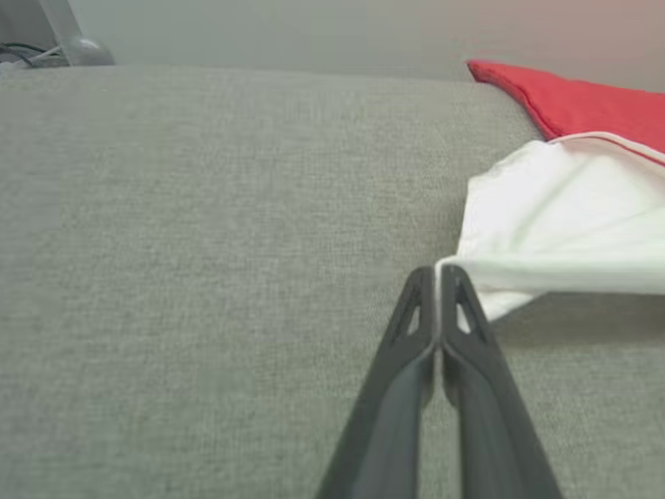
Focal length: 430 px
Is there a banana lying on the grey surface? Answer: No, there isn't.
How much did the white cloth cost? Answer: I can't tell its price from the photo.
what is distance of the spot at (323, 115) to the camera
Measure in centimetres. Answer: Around 23.9 centimetres.
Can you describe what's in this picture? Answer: A dark two-fingered gripper is holding the edge of a white cloth above a grey, fabric-like surface, with a red cloth item lying behind it.
